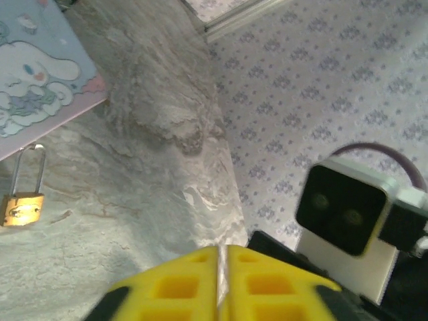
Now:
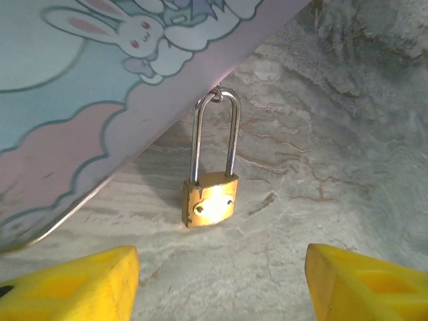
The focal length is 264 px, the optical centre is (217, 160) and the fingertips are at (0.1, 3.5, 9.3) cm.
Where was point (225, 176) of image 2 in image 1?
[34, 194]
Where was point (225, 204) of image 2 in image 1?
[33, 211]
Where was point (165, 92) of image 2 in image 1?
[9, 141]
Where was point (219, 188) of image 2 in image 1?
[30, 199]
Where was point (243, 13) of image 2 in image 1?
[50, 112]
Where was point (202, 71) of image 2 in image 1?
[27, 134]
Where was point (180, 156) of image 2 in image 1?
[1, 183]
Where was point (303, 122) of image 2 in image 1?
[93, 168]
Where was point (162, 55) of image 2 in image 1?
[8, 126]
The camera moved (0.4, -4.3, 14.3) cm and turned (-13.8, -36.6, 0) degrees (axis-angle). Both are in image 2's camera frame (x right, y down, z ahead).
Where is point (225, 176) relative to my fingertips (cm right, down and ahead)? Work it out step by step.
Same point in image 1: (34, 194)
Lens distortion: small
With the camera's turn undone = (34, 194) rotated by (13.8, 36.6, 0) degrees = (226, 128)
Shift in y = 128 - 176 = -48 px
Pixels from centre = 128 - 160 = -32 px
Depth = (focal length · move down - pixels from centre · move ahead) / shift = (264 · (-4.3) - (-32) · 14.3) / (-48) = (-1135.2 - (-457.6)) / (-48) = -677.6 / (-48) = 14.1 cm
Right of the camera = (x - centre x) · depth / focal length = (225 - 217) · 14.1 / 264 = 0.4 cm
Down from the camera = (y - centre y) · depth / focal length = (176 - 160) · 14.1 / 264 = 0.9 cm
From the fingertips = (right, down, depth) - fingertips = (0.4, 0.9, 14.1) - (0.1, 3.5, 9.3) = (0.3, -2.6, 4.8) cm
Between the fingers? no
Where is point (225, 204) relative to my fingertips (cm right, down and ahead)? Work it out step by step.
Same point in image 1: (33, 211)
Lens distortion: small
With the camera's turn undone = (33, 211) rotated by (13.8, 36.6, 0) degrees = (227, 141)
Shift in y = 141 - 204 = -63 px
Pixels from centre = 141 - 160 = -19 px
Depth = (focal length · move down - pixels from centre · move ahead) / shift = (264 · (-4.3) - (-19) · 14.3) / (-63) = (-1135.2 - (-271.7)) / (-63) = -863.5 / (-63) = 13.7 cm
Right of the camera = (x - centre x) · depth / focal length = (225 - 217) · 13.7 / 264 = 0.4 cm
Down from the camera = (y - centre y) · depth / focal length = (204 - 160) · 13.7 / 264 = 2.3 cm
From the fingertips = (right, down, depth) - fingertips = (0.4, 2.3, 13.7) - (0.1, 3.5, 9.3) = (0.3, -1.2, 4.4) cm
Between the fingers? no
